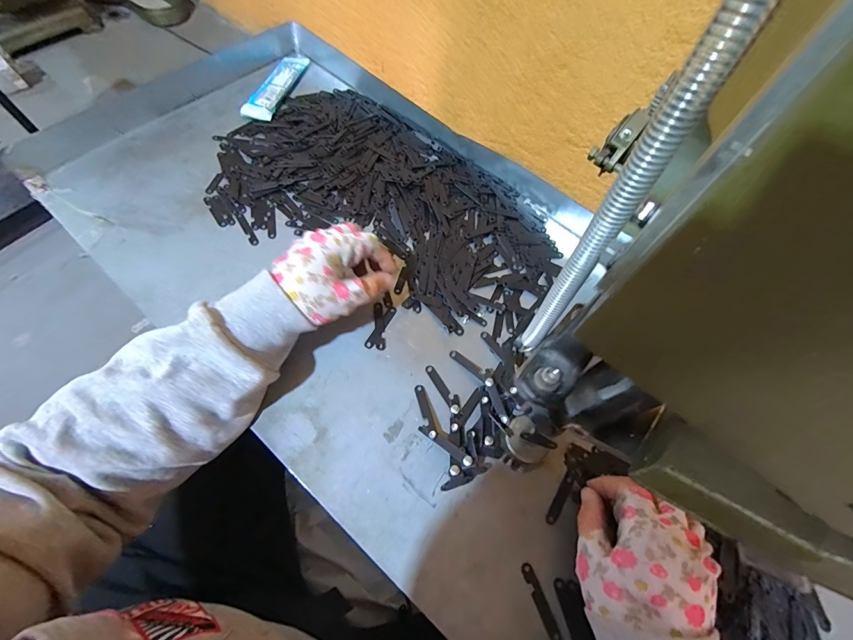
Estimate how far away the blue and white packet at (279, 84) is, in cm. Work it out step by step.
Endpoints: (304, 57), (251, 119)
True span ≈ 11.6 cm
Apparent span = √((304 - 251)² + (119 - 57)²) = 82 px
Focal length ≈ 380 px
Depth = focal length · true span / apparent span = 380 · 11.6 / 82 = 53.8 cm
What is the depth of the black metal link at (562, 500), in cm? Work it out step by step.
Endpoints: (572, 472), (549, 524)
True span ≈ 4.9 cm
Apparent span = √((572 - 549)² + (524 - 472)²) = 57 px
Depth = focal length · true span / apparent span = 380 · 4.9 / 57 = 32.7 cm
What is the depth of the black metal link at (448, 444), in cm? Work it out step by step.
Endpoints: (423, 425), (472, 466)
True span ≈ 5.5 cm
Apparent span = √((472 - 423)² + (466 - 425)²) = 64 px
Depth = focal length · true span / apparent span = 380 · 5.5 / 64 = 32.7 cm
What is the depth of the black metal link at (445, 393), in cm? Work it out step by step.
Endpoints: (429, 365), (459, 413)
True span ≈ 5.3 cm
Apparent span = √((459 - 429)² + (413 - 365)²) = 57 px
Depth = focal length · true span / apparent span = 380 · 5.3 / 57 = 35.3 cm
